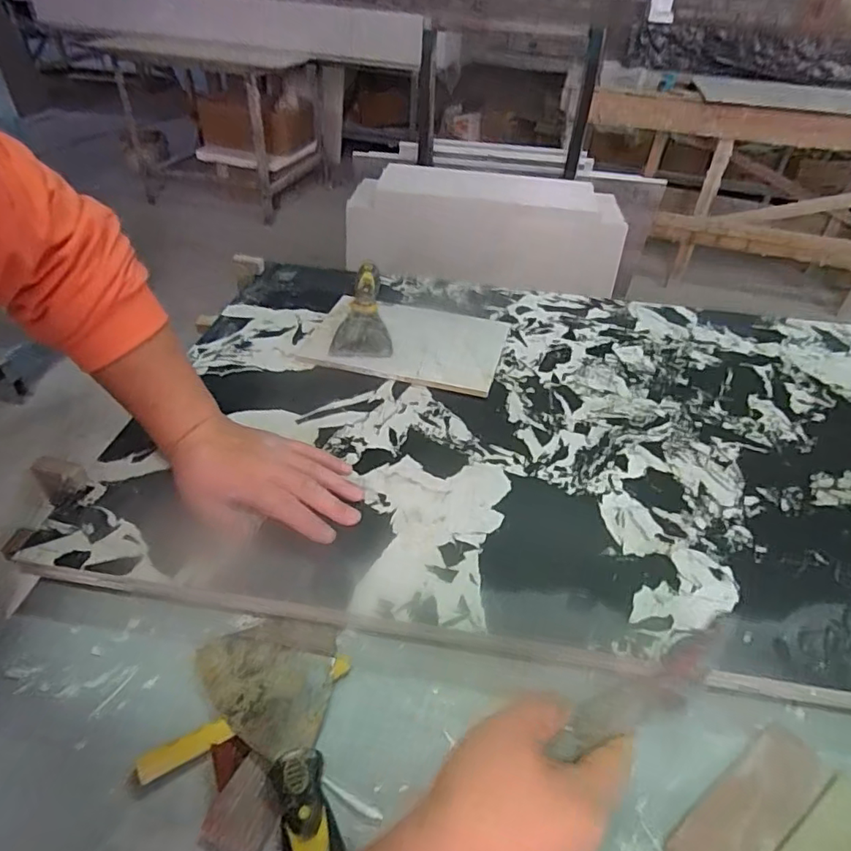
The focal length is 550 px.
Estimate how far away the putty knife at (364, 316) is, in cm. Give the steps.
Edges: (365, 263), (365, 357)
Physical size across the line of sight: about 11.9 cm
Size in the image = 357 - 263 = 94 px
Depth = focal length * physical size / size in the image = 550 * 11.9 / 94 = 69.6 cm
